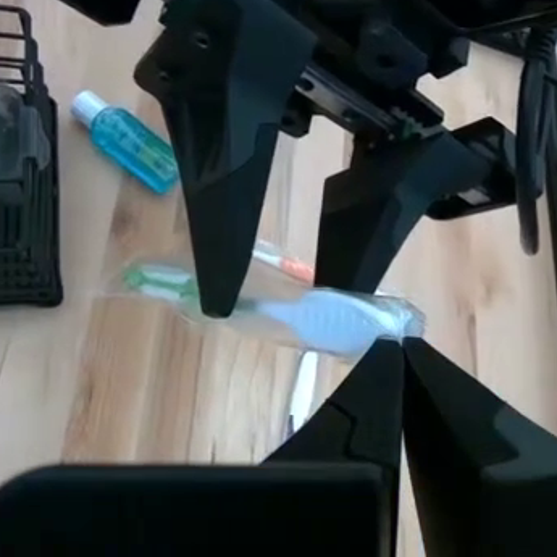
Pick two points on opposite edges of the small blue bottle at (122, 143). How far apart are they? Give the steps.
Actual size ≈ 3.4 cm
Edge pixels: (111, 157), (140, 122)
Size in the image = sqrt((140 - 111)^2 + (157 - 122)^2) = 45 px
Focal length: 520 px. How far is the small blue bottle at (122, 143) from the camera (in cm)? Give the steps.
Depth = focal length * actual size / size in the image = 520 * 3.4 / 45 = 39.3 cm
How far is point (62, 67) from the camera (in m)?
0.403
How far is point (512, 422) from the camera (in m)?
0.068
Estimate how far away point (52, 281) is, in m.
0.335
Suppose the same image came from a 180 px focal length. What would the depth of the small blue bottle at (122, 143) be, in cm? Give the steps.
Depth = focal length * actual size / size in the image = 180 * 3.4 / 45 = 13.6 cm
